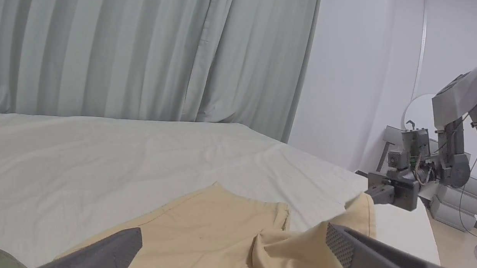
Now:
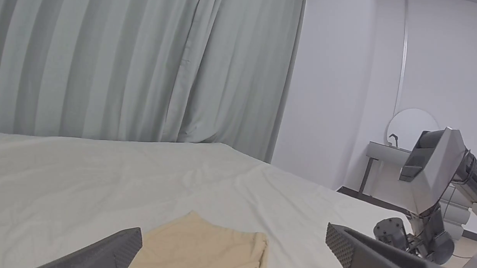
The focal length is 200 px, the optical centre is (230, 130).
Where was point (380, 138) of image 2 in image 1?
[397, 123]
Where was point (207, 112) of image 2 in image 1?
[225, 92]
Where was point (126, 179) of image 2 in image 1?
[150, 154]
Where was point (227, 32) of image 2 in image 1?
[245, 12]
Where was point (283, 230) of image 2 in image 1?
[303, 203]
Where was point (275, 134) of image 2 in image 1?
[292, 116]
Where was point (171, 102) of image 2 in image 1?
[190, 82]
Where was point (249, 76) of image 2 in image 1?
[267, 56]
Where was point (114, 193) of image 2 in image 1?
[140, 166]
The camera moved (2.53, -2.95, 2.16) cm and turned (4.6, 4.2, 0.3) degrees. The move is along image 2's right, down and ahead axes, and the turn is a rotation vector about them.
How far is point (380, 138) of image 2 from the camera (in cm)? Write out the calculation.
In image 1: (397, 123)
Lens distortion: too large to triangulate
Estimated depth ≈ 213.1 cm
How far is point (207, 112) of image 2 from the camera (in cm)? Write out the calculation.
In image 1: (225, 92)
Lens distortion: small
Corrected for the turn = (225, 92) rotated by (-4.6, -4.2, -0.3) degrees = (210, 108)
Parallax in y = 108 - 112 = -4 px, too small to triangulate
Estimated depth ≈ 151.8 cm
